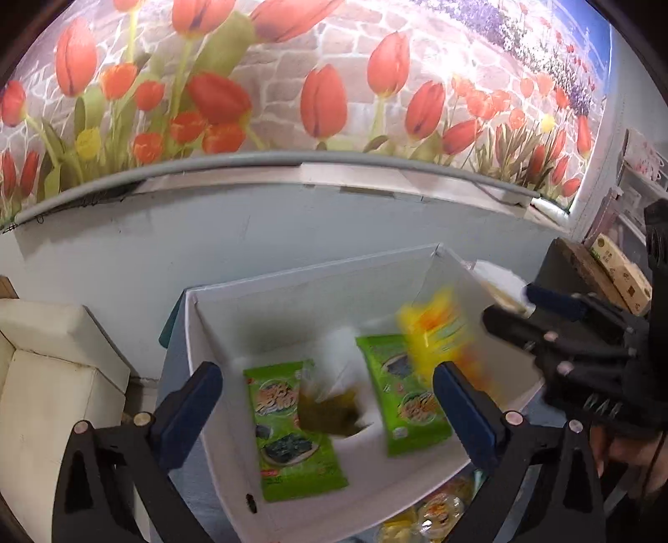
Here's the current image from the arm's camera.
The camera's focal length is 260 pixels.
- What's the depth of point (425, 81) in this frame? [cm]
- 24.4 centimeters
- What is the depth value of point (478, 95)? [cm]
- 25.9 centimeters
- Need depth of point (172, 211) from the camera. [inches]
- 13.3 inches
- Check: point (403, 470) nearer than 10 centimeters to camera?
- no
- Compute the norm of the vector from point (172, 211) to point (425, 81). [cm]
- 42.0 centimeters
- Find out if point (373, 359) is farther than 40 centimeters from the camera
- no
